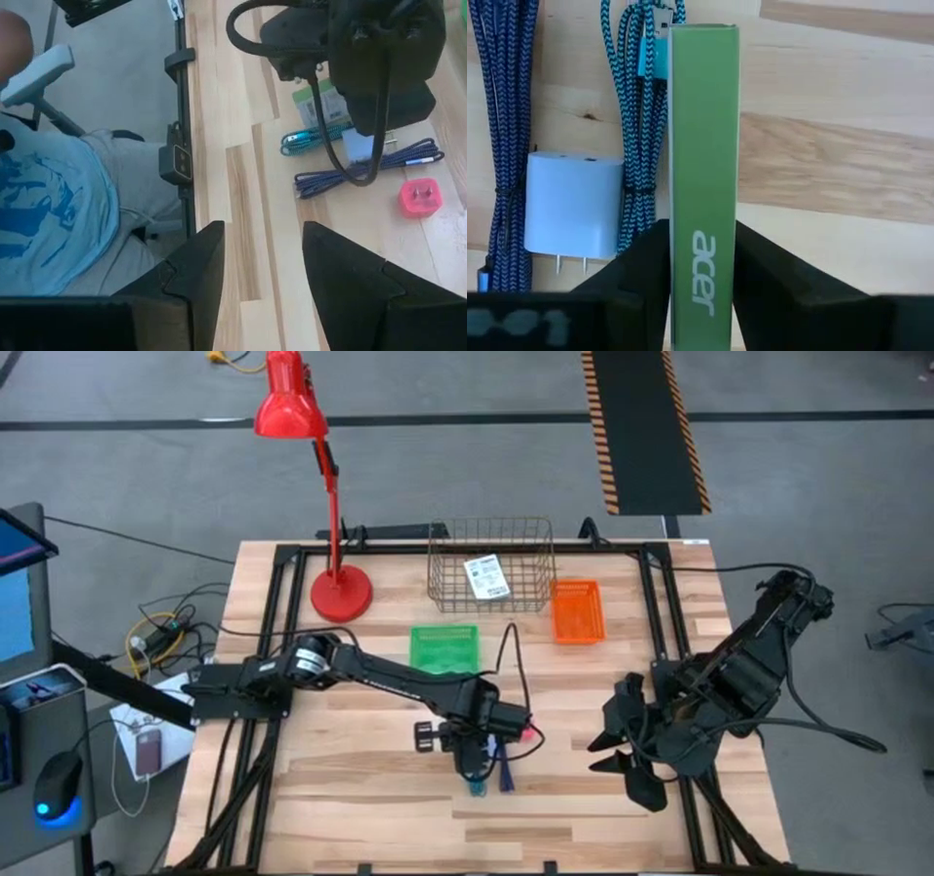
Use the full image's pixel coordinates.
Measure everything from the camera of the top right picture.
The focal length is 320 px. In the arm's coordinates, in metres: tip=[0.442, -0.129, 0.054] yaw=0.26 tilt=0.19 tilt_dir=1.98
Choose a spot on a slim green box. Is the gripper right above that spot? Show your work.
Slim green box: pixel (703, 166)
Where the gripper would land: (700, 232)
Gap right in the picture ≈ -0.001 m
Gap up in the picture ≈ 0.027 m
Picture right, in the arm's axes = (cos(yaw), sin(yaw)) = (cos(0.26), sin(0.26)) = (0.966, 0.257)
Picture up, in the arm's axes = (-sin(yaw), cos(yaw)) = (-0.257, 0.966)
Move = gap right × picture right + gap up × picture up = -0.001 × (0.966, 0.257) + 0.027 × (-0.257, 0.966) = (-0.008, 0.026) m
New position = tip + move = (0.442, -0.129) + (-0.008, 0.026) = (0.434, -0.103) m
Length of the move = √((-0.008)² + 0.026²) = 0.027 m
Lined up (within 0.02 m)? 0.027 ≥ 0.02, so no
